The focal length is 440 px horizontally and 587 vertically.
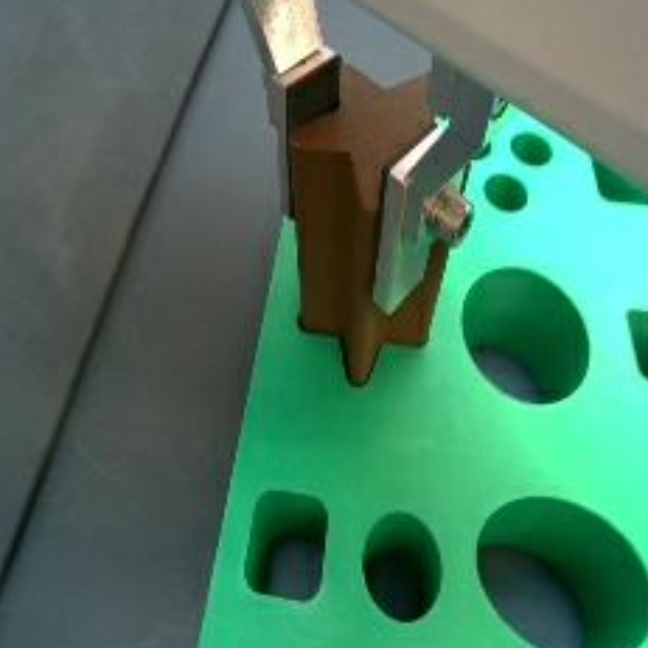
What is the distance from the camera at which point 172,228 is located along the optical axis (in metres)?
0.29

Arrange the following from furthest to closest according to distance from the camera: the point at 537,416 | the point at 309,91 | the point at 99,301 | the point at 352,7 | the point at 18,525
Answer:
the point at 352,7 > the point at 99,301 > the point at 18,525 > the point at 537,416 > the point at 309,91

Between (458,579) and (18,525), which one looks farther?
(18,525)

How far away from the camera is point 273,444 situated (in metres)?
0.16

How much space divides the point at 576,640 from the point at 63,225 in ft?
0.97

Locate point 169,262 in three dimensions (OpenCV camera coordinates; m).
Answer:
(-0.097, -0.029, 0.276)

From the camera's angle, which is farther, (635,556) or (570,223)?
(570,223)

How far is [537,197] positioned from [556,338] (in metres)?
0.05

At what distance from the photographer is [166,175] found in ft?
1.02

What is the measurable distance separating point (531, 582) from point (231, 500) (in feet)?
0.42

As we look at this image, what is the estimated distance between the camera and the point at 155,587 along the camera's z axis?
19.3cm

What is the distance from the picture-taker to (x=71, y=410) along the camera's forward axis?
0.766ft

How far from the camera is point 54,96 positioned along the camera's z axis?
26.2cm

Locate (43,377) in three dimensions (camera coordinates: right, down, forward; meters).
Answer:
(-0.145, 0.021, 0.224)

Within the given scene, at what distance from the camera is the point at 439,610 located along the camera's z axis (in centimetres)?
13.9

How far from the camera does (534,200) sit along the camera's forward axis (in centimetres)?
21.5

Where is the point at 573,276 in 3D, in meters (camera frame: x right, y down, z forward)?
(0.111, -0.016, 0.195)

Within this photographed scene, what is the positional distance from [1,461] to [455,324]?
0.697 ft

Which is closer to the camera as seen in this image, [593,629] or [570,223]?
[593,629]

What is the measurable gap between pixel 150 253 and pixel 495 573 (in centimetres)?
23.6

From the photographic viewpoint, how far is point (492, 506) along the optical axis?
0.15 m

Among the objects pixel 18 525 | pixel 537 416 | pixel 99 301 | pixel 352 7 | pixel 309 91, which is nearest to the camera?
pixel 309 91

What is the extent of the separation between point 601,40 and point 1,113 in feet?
0.94
